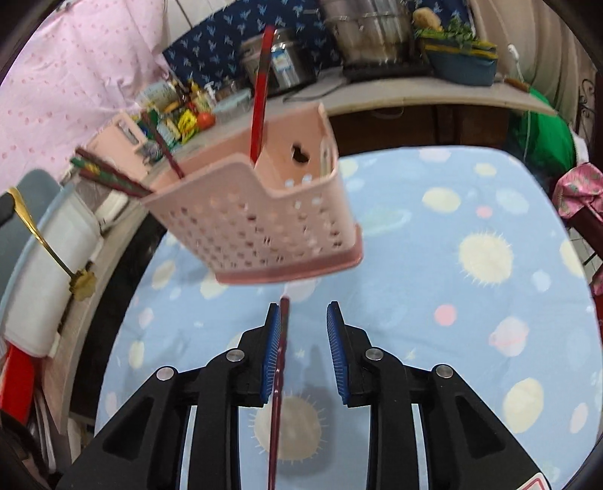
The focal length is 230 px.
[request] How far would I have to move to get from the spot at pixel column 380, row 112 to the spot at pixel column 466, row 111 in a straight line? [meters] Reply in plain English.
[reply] Straight-line distance, the spot at pixel column 380, row 112 to the spot at pixel column 466, row 111: 0.267 m.
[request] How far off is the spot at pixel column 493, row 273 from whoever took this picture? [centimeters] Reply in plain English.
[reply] The camera is separated from the spot at pixel column 493, row 273 by 16.3 cm.
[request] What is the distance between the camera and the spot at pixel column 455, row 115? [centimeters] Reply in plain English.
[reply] Measured from the camera, the spot at pixel column 455, row 115 is 47.5 cm away.
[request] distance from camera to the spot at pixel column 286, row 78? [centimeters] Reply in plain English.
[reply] From the viewpoint of this photo, the spot at pixel column 286, row 78 is 63.6 cm away.
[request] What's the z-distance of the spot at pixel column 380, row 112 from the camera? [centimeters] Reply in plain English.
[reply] From where the picture was taken, the spot at pixel column 380, row 112 is about 51.6 cm away.
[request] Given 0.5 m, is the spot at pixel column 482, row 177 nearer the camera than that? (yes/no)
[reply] Yes
